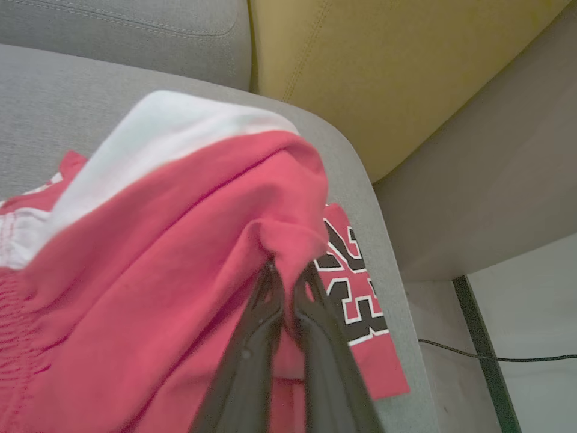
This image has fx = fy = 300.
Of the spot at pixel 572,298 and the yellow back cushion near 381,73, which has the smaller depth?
The yellow back cushion near 381,73 is nearer.
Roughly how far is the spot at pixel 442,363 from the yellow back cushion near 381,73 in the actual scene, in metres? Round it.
About 0.63 m, straight-line.
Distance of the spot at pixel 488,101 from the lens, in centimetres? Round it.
45 cm.
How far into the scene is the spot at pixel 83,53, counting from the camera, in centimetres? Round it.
It's about 34 cm away.
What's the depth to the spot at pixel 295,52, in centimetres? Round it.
That's 39 cm.
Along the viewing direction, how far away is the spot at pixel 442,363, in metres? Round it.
Estimated at 0.65 m.
